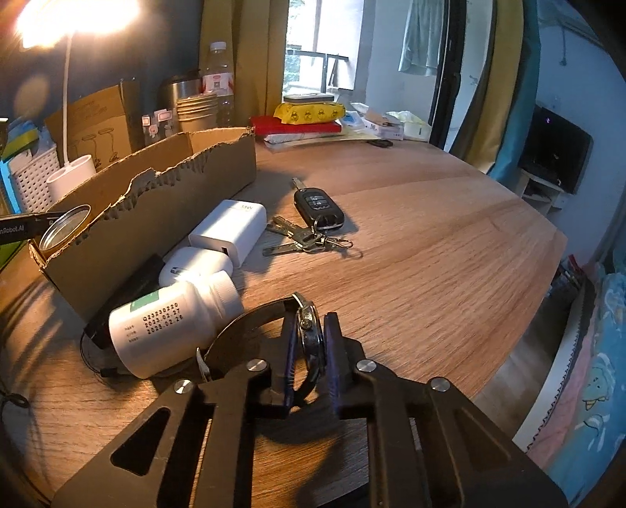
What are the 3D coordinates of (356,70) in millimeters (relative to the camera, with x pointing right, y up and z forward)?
(434, 1720, 1725)

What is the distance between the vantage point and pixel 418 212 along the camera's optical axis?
0.862 ft

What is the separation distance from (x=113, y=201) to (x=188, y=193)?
0.12 meters

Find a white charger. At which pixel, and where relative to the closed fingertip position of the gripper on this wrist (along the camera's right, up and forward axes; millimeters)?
[229,231], offset (-62, 55, 47)

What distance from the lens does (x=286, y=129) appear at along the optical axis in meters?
0.42

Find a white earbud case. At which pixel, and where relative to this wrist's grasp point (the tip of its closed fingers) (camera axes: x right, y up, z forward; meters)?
(196, 266), offset (-0.080, 0.029, 0.026)

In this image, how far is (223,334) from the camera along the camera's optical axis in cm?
11.9

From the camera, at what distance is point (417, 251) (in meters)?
0.21

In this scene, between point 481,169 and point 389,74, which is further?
point 389,74

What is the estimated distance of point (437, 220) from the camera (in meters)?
0.25

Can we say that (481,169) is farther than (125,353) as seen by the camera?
Yes

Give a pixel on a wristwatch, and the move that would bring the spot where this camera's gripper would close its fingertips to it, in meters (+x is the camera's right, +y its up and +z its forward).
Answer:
(309,332), offset (-0.001, 0.001, -0.021)

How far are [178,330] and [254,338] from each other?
4.8 centimetres

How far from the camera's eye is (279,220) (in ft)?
0.75

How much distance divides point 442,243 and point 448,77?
996 mm

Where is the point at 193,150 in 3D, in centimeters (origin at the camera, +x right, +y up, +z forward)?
(-17.0, 15.4, 30.0)

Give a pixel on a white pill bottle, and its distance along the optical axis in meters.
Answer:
(168, 328), 0.102 meters

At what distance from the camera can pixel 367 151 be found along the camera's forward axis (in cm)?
41.7

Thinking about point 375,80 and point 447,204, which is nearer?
point 447,204

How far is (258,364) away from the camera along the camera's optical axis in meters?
0.08

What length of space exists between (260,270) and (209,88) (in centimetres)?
39.0
